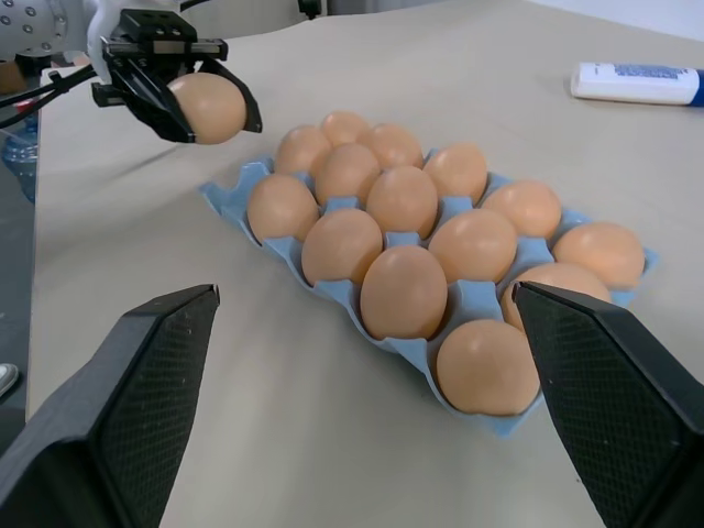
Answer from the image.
- Jaw opening for the tan egg at (404, 286)? Answer in a sentence.
- I'd put it at 0.037 metres.
